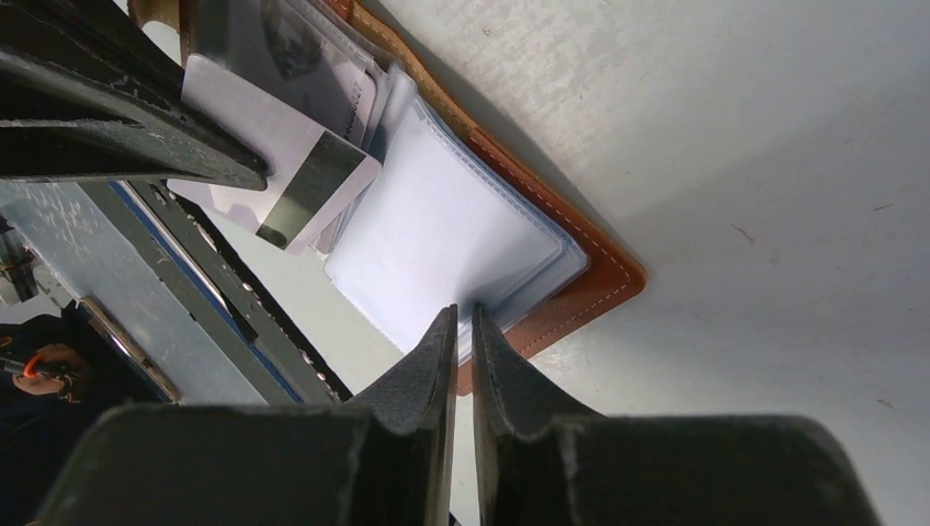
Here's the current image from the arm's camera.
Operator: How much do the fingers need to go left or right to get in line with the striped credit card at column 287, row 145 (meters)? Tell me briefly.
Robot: 0.052 meters to the left, approximately.
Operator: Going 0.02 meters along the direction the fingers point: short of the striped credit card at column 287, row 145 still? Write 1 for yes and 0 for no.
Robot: 1
